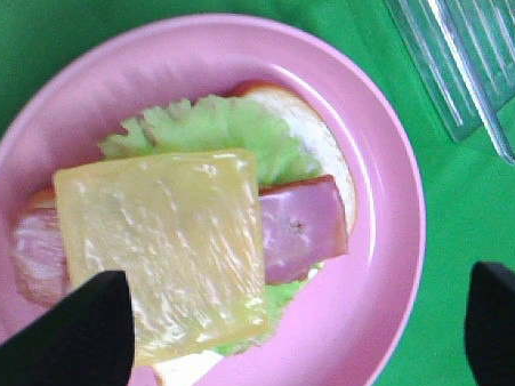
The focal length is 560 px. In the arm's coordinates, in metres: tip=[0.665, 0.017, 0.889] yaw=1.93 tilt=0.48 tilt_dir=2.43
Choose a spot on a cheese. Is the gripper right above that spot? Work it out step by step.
Cheese: at (170, 219)
Spot straight below the gripper: (162, 193)
Gap right in the image: about 0.003 m
Gap up in the image: about -0.012 m
Image right, in the arm's axes = (cos(yaw), sin(yaw)) = (cos(1.93), sin(1.93)) = (-0.352, 0.936)
Image up, in the arm's axes = (-sin(yaw), cos(yaw)) = (-0.936, -0.352)
Move = gap right * image right + gap up * image up = 0.003 * (-0.352, 0.936) + (-0.012) * (-0.936, -0.352) = (0.010, 0.007) m
Target = tip + move = (0.665, 0.017) + (0.010, 0.007) = (0.675, 0.024) m
Distance to move = sqrt(0.010^2 + 0.007^2) = 0.012 m
Lined up (within 0.02 m)? 0.012 < 0.02, so yes
